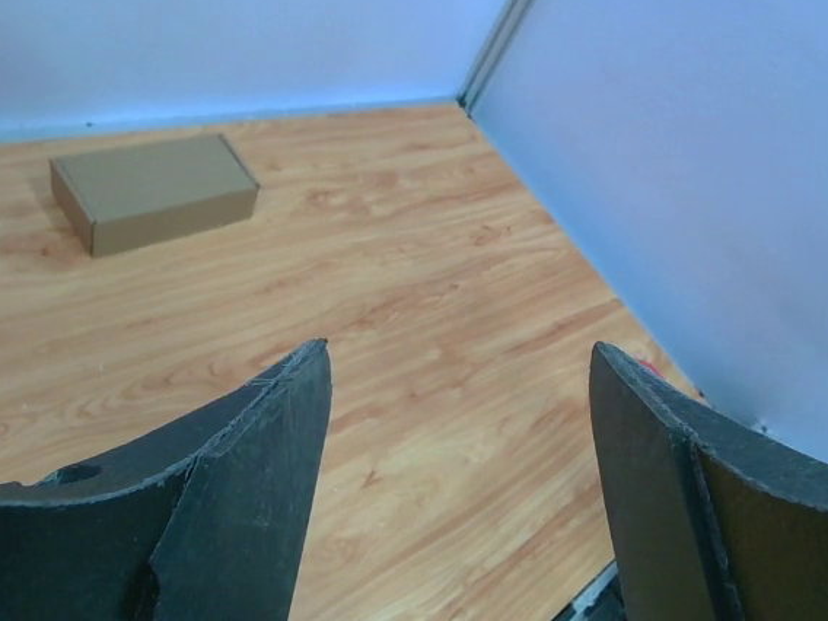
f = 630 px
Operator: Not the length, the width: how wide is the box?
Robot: approx. 10.6 cm
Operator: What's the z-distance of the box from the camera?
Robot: approx. 63.7 cm
